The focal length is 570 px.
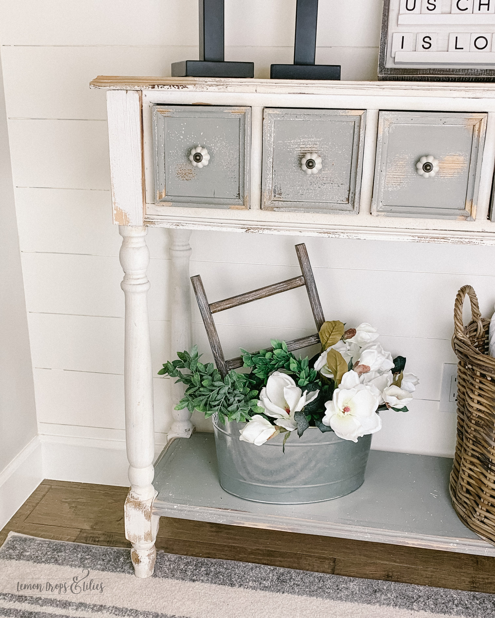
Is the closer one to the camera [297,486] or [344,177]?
[344,177]

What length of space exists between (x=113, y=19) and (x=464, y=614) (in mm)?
1443

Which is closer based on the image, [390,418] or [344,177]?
[344,177]

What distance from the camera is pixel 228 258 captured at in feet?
4.42

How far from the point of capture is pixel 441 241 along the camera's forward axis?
0.93 meters

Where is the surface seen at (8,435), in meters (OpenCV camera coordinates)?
(-0.59, 0.31, 1.40)

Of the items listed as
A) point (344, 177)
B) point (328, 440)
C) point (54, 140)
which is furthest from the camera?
point (54, 140)

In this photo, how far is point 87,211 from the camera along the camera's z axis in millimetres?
1362

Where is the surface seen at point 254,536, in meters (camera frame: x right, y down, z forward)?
(0.02, 0.55, 1.36)

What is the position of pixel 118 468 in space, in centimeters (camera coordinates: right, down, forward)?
(-35, 43, 153)

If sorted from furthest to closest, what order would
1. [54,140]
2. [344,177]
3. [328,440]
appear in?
[54,140] > [328,440] > [344,177]

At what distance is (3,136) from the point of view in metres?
1.33

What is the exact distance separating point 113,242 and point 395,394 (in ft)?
2.46

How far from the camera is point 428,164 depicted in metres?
0.89

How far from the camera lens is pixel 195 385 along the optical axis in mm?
1163

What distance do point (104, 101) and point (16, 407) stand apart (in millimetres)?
784

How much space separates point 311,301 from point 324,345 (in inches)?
4.0

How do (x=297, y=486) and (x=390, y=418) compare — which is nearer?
(x=297, y=486)

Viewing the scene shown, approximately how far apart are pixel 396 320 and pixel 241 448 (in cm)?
47

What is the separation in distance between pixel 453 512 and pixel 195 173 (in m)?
0.85

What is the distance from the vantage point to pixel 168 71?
4.08 feet

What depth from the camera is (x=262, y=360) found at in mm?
1192

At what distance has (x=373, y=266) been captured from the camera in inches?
50.9
